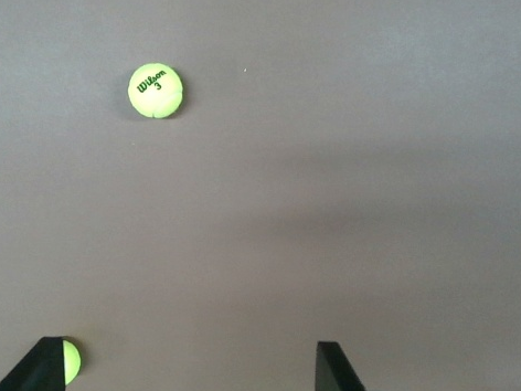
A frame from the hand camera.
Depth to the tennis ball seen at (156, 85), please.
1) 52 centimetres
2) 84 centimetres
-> 1)
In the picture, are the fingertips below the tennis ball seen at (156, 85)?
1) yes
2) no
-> 1)
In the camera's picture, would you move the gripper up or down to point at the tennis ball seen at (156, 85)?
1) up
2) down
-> 1)
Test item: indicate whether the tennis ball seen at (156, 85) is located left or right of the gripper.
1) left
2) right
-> 1)
